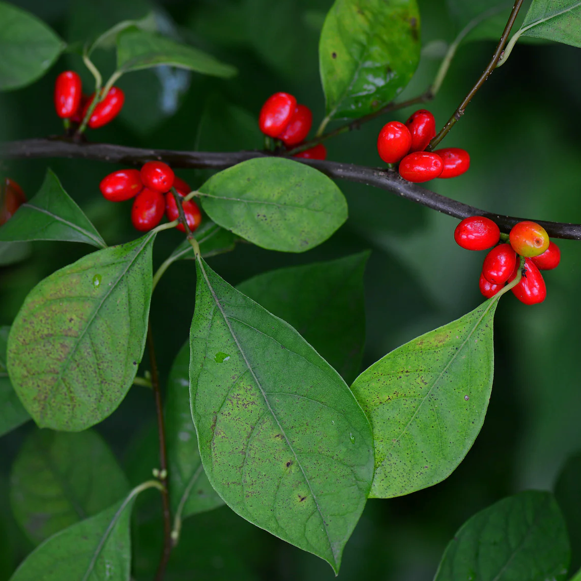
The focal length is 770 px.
[request] Depth estimate for the green leaf seen at (275,424), please. Reply in plain English.
[reply] The green leaf seen at (275,424) sits about 14.2 cm away.
[request] Where along the depth axis is the spot at pixel (373,98), counting from the camera? Reply in plain English.
[reply] 17.2 cm from the camera.
[request] Can you measure the red berry seen at (67,94) to the green leaf seen at (275,424)? Reply in plain English.
[reply] roughly 8.6 cm
[request] distance camera the red berry seen at (67,94)
Reply in plain English.
[reply] Somewhere near 16.9 cm.
[request] What depth would a depth sensor at the camera report for the spot at pixel (121,347)? Reply in plain English.
[reply] It's roughly 15.0 cm from the lens.
[request] How far does the camera sit from the spot at pixel (316,194)? Reply in plain English.
[reply] I'd say 15.1 cm.
[request] Give the depth of the spot at pixel (399,433) relative to the camera. Reply in plain English.
[reply] 14.4 cm, roughly.
